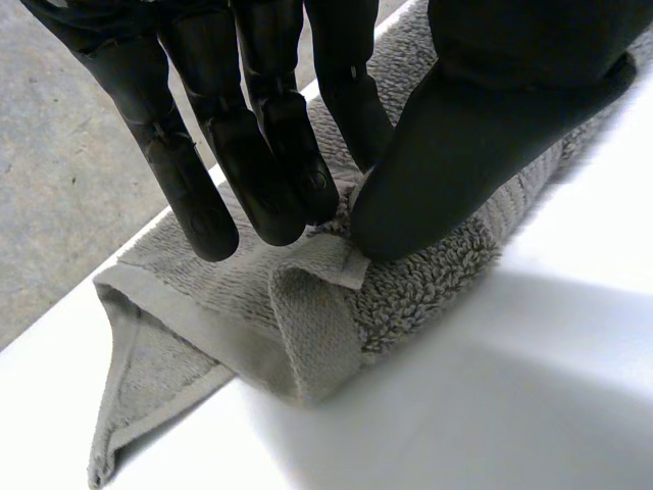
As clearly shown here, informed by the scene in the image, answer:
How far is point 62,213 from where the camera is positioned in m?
0.505

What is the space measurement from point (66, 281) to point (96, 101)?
0.236 meters

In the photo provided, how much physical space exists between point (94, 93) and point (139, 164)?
10.1 cm

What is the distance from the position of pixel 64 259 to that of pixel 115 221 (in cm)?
7.8

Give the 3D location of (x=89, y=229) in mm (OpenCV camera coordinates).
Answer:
(-313, -25, 523)

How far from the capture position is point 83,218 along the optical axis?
518 mm

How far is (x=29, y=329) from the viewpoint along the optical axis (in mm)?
474

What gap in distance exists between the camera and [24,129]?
0.474 m

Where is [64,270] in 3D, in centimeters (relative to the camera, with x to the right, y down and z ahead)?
(-34.0, 2.8, 51.4)

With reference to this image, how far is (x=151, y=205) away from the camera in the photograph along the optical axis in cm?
56.1

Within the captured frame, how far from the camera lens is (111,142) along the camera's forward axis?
0.526m

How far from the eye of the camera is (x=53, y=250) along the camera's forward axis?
1.655ft

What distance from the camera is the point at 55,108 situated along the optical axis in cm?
48.9

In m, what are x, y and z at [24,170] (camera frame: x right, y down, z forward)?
(-0.365, -0.094, 0.479)

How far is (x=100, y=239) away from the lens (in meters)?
0.532

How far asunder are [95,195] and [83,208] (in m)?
0.023

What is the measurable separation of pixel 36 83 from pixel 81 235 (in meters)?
0.188

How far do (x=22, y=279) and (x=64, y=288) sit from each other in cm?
4.6
